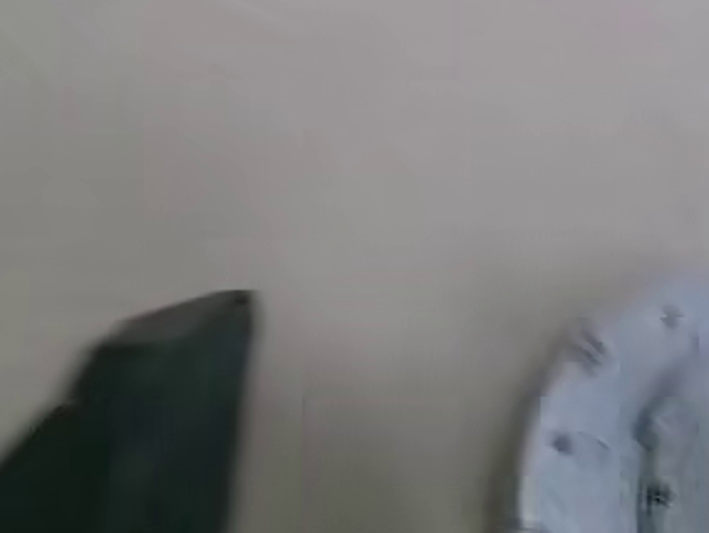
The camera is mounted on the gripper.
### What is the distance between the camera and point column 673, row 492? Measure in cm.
13.7 cm.

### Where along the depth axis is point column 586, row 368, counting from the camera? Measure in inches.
5.9 in.

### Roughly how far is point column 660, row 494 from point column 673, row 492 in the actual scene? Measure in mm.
2 mm.

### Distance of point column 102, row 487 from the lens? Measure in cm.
7.0 cm.

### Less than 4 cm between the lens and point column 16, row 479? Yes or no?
No.

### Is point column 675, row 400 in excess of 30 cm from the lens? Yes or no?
No.

